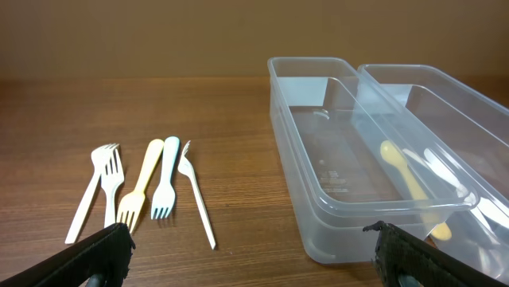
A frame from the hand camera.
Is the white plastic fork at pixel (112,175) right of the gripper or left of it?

left

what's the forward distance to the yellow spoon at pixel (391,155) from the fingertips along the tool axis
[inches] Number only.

8.7

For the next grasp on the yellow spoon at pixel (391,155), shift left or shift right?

right

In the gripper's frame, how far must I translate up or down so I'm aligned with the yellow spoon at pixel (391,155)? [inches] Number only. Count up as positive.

-3.4

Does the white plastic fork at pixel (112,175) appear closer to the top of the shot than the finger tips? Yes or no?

Yes.

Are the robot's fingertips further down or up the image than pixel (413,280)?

Up.

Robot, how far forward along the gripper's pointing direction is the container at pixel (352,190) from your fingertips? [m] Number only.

0.200

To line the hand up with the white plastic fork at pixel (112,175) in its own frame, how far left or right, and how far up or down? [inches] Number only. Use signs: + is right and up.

-7.2, -4.3

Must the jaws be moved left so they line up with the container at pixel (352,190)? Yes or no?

No.

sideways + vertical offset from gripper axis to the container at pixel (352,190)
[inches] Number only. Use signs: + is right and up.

4.9, -5.0

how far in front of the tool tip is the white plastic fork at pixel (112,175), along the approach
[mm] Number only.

206

